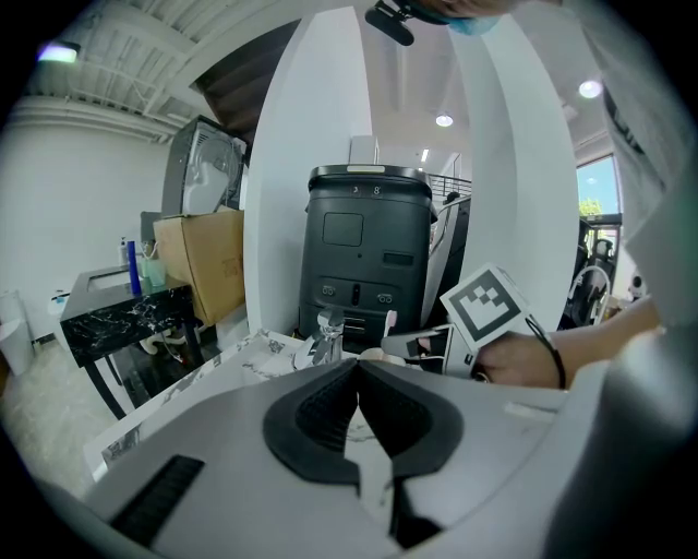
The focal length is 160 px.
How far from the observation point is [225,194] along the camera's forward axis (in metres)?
1.14

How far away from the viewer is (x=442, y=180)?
4914 mm

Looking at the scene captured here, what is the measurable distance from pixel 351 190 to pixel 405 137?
616.3 cm

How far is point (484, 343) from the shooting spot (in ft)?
0.40

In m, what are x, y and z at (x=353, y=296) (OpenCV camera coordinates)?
(0.007, 0.074, 0.650)

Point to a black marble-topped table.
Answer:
(120, 312)

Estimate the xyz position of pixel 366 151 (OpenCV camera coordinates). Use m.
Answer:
(0.152, -1.304, 1.444)

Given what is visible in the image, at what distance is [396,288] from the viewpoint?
62.4 centimetres

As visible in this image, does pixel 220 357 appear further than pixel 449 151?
No

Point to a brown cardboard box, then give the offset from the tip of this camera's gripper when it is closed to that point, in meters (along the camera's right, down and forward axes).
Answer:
(203, 263), offset (-0.590, -0.109, 0.404)

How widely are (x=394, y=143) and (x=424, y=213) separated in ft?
20.44

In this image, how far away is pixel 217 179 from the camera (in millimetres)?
1023

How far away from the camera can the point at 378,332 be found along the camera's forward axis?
661 mm

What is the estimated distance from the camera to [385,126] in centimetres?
414.2

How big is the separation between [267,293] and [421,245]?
0.69m

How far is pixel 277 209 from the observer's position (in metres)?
0.68

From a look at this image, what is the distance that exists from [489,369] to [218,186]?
178.7cm

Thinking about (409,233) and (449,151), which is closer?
(409,233)
